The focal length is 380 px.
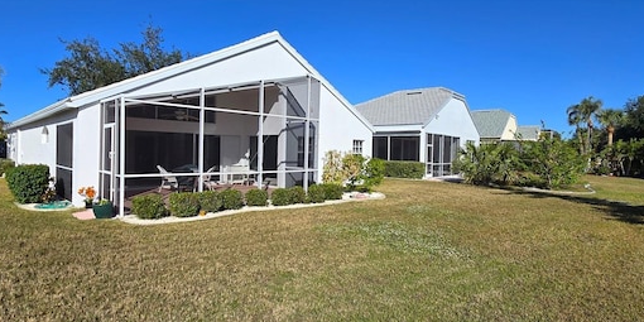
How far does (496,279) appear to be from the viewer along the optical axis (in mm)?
5021

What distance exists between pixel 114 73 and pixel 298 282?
29.4 metres

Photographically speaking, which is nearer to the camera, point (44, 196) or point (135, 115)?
point (44, 196)

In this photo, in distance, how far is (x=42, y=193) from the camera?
11.3m

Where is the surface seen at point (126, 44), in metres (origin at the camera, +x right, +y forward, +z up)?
(-14.45, 29.51, 8.69)

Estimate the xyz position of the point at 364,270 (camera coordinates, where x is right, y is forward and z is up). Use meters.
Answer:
(0.61, 5.39, -1.54)

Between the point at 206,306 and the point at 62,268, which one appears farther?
the point at 62,268

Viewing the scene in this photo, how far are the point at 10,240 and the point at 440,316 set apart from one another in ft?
23.4

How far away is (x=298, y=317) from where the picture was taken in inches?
156

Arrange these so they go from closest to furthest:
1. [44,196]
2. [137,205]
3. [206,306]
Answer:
[206,306] → [137,205] → [44,196]

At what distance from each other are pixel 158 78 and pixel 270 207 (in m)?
5.40

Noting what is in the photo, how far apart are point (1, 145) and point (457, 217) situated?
47331mm

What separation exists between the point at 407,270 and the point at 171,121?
40.0ft

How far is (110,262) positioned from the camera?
579 centimetres

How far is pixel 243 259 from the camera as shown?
19.5 feet

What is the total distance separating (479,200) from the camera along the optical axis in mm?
12986

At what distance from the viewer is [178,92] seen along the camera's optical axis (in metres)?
11.0

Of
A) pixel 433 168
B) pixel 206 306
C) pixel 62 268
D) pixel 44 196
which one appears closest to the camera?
pixel 206 306

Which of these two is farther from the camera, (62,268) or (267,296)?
(62,268)

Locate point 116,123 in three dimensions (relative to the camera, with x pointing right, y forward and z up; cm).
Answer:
(-502, 981, 94)

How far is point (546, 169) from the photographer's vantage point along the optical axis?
1654cm

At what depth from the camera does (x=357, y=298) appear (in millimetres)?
4422

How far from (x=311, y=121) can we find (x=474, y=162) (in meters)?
9.59
